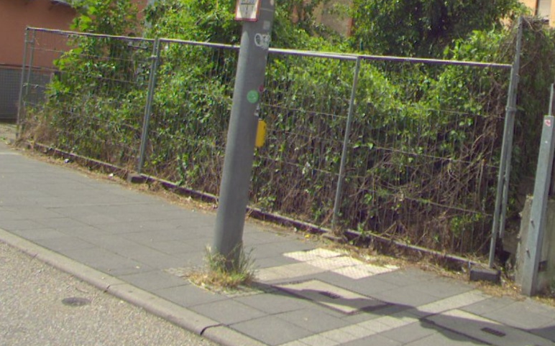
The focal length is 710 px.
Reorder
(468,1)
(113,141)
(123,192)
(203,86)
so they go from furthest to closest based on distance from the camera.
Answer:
(468,1) → (113,141) → (203,86) → (123,192)

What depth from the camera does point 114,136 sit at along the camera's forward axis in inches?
423

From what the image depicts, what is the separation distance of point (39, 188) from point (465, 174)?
5.01 meters

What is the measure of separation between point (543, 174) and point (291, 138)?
10.0ft

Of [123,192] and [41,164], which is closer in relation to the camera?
[123,192]

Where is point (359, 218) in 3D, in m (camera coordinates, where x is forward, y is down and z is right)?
(7.68, 0.47, 0.90)

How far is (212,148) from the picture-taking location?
9121mm

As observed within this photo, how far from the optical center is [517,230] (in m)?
6.44

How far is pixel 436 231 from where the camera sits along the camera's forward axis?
22.9 ft

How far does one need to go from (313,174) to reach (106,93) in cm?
489

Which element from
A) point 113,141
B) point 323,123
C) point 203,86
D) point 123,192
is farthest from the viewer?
point 113,141

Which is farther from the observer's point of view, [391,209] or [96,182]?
[96,182]

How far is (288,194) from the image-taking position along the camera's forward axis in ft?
26.6

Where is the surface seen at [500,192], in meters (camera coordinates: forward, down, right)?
(6.59, 0.18, 2.11)

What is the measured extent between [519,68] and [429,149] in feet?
4.01

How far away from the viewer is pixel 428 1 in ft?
37.3

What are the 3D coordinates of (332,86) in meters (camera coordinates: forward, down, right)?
(8.00, -0.95, 0.64)

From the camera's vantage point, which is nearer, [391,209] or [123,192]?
[391,209]

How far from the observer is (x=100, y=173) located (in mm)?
10796

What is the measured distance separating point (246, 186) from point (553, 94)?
9.53 ft

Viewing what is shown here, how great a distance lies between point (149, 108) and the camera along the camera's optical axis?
9878 millimetres

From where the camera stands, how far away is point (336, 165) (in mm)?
7706

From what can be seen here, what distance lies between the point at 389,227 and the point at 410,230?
0.84 feet
